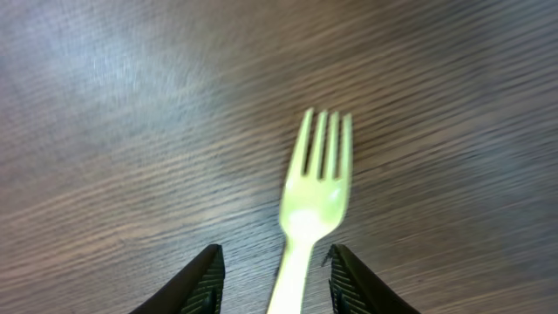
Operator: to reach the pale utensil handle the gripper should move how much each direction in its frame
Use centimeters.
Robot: right 0.9 centimetres, down 3.3 centimetres and forward 2.5 centimetres
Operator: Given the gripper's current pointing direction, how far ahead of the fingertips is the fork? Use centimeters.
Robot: 2.5 centimetres
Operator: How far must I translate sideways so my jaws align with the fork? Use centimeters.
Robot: right 1.5 centimetres
